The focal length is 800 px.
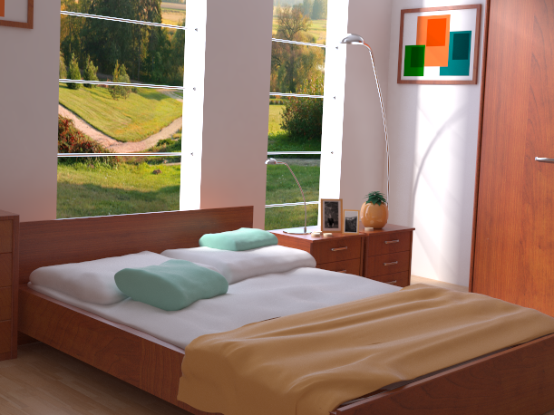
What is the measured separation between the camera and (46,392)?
3123mm

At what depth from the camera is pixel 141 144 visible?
21.9 ft

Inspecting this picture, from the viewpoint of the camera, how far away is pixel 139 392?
3.15 m

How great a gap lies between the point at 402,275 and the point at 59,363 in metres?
2.21

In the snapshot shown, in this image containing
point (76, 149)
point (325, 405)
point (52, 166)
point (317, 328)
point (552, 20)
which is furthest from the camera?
point (76, 149)

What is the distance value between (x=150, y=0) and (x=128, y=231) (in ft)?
10.2

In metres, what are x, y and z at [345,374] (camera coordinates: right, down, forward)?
(0.21, 0.50, 2.40)

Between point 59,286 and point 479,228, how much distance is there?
244cm

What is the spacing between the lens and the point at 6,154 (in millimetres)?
3808

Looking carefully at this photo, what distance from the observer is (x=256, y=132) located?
16.0ft

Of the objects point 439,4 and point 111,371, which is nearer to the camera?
point 111,371

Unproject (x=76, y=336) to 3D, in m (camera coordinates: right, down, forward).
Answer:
(-0.79, 0.51, 3.24)

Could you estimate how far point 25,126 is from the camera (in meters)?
3.85

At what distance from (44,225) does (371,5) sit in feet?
9.34

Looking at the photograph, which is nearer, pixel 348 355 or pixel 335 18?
pixel 348 355

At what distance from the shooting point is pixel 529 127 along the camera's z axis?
14.4 ft

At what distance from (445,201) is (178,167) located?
2486mm

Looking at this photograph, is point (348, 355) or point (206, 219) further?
point (206, 219)

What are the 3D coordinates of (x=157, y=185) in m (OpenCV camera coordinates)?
(-1.00, -0.19, 6.78)

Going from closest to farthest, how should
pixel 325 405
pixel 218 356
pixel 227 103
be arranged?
1. pixel 325 405
2. pixel 218 356
3. pixel 227 103

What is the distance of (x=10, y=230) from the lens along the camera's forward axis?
3434mm

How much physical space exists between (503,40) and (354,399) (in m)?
2.81

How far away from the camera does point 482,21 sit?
200 inches
